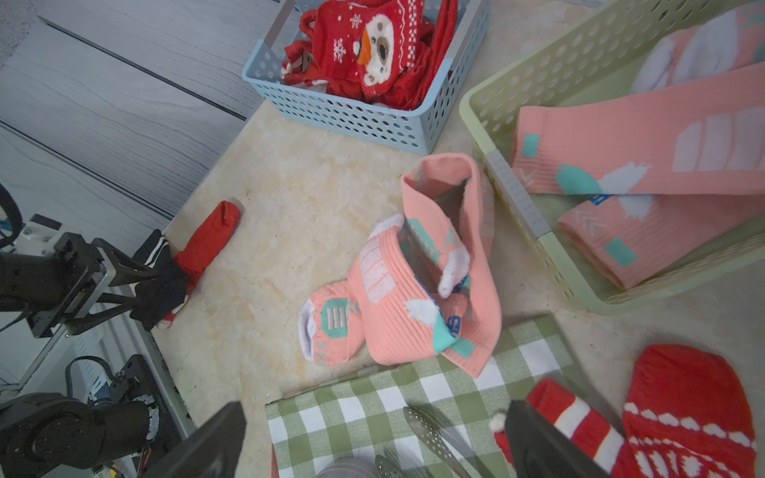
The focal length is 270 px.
Query: Which way to the salmon-pink sock at (675, 140) from the tool tip, left or right?
Options: left | right
Result: right
Query: the green basket at (585, 67) less than 20 cm from the end effector fingertips
Options: No | Yes
Result: No
Query: What's the depth to the blue basket at (405, 130)?
Options: 29.9 cm | 61.6 cm | 14.5 cm
Result: 29.9 cm
Query: What's the distance from the claw tips to the checked cloth at (344, 419)?
Options: 37.3 cm | 22.7 cm
Result: 22.7 cm
Query: up or down, tool frame, gripper line to the blue basket at (405, 130), how far
Options: 7.0 cm down | 7.0 cm up
Result: 7.0 cm up
